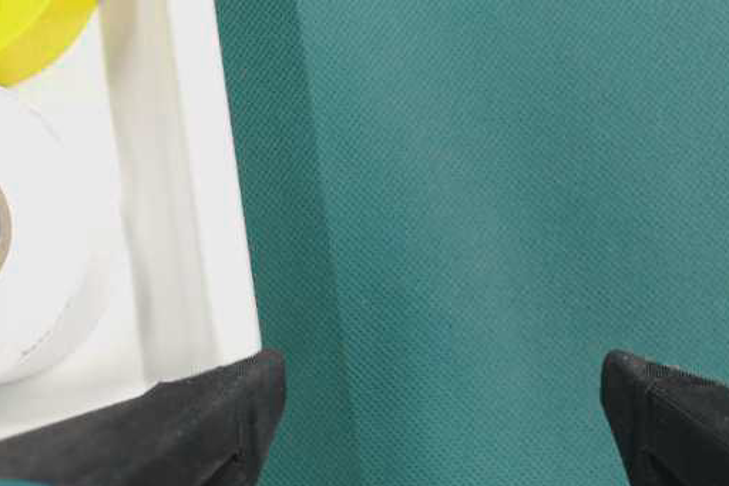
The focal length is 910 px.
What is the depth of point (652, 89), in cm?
21.9
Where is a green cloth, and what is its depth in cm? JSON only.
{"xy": [500, 191], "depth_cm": 22.2}
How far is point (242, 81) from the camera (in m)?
0.229
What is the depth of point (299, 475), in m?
0.224
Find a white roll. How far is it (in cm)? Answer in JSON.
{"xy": [40, 292], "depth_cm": 21.2}
